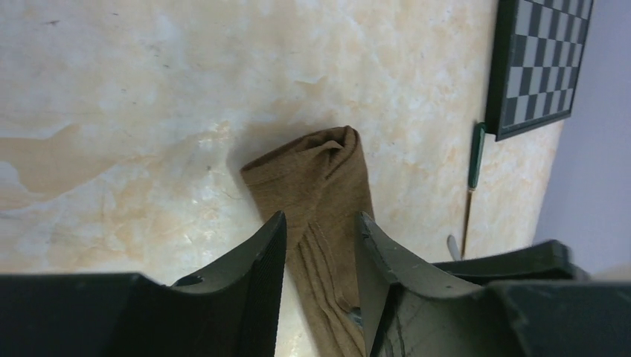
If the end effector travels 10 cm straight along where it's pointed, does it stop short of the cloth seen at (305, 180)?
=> No.
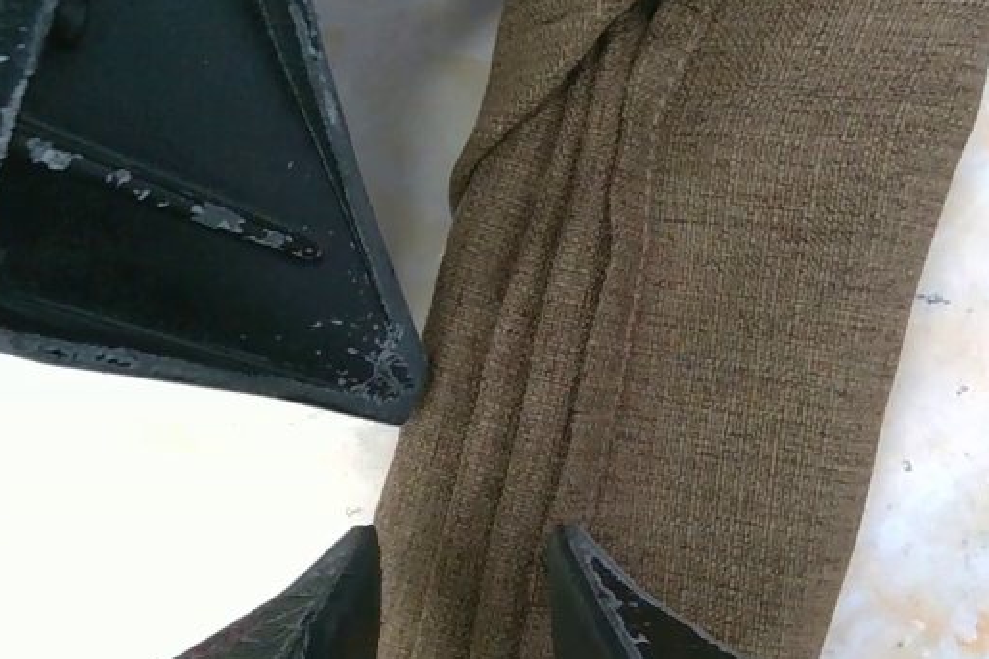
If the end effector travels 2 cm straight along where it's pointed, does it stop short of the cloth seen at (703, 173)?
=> Yes.
